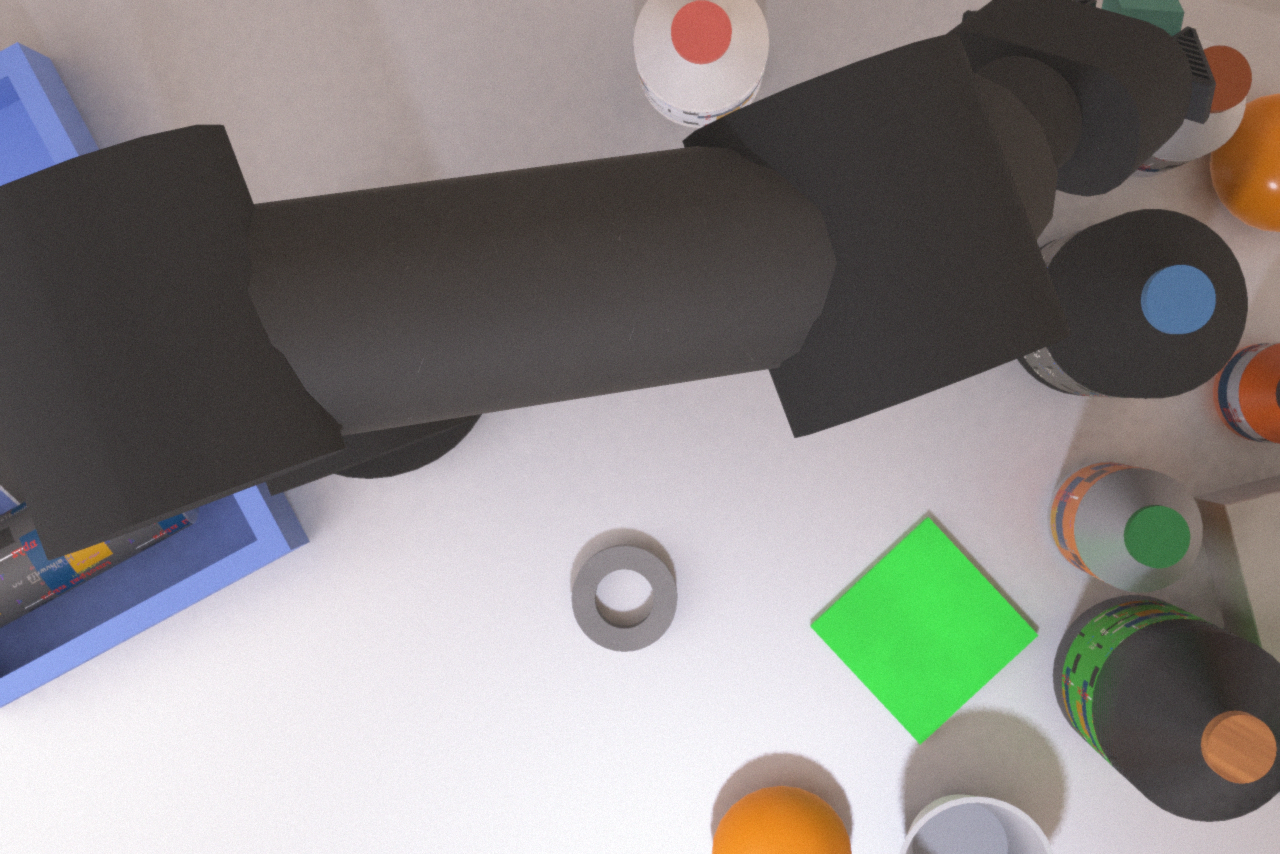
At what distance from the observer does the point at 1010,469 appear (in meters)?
1.569

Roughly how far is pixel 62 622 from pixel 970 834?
50.9 centimetres

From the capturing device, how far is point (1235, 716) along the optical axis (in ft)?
4.127

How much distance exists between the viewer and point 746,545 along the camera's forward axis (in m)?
1.572

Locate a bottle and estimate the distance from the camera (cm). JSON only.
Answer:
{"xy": [1142, 307], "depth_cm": 127.0}

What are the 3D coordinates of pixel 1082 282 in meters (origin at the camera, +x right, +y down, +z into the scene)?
(0.202, -0.066, 1.319)

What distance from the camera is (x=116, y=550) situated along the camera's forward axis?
1.523 m

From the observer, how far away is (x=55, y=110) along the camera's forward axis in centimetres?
150.4

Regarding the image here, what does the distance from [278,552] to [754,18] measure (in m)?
0.369

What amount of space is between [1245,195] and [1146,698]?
1.051ft

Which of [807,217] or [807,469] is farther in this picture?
[807,469]

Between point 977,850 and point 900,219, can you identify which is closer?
point 900,219

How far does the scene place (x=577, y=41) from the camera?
156.9 centimetres

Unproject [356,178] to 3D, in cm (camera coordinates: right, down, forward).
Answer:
(-15.5, -13.5, 157.3)

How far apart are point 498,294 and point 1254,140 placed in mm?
679

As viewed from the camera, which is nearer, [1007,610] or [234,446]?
[234,446]

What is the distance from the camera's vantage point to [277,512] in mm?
1523

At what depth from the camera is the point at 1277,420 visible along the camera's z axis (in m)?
1.464
